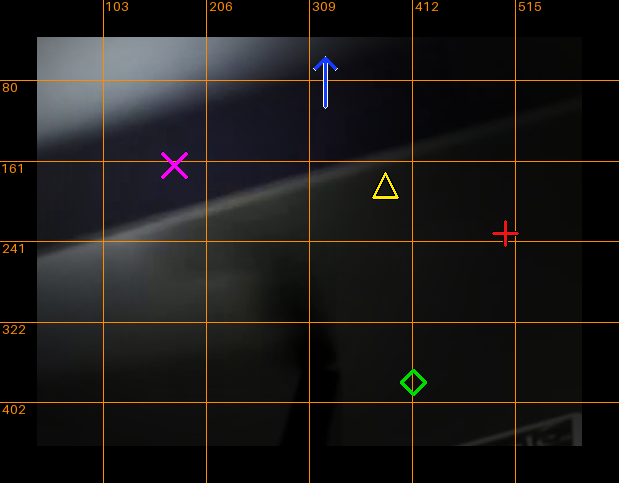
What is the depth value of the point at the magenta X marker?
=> 25.8 cm
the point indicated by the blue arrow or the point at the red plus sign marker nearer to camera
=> the point at the red plus sign marker
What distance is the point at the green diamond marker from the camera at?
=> 16.3 cm
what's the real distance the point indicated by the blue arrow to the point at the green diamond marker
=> 11.7 cm
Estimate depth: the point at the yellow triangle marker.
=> 12.4 cm
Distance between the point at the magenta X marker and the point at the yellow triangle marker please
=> 14.3 cm
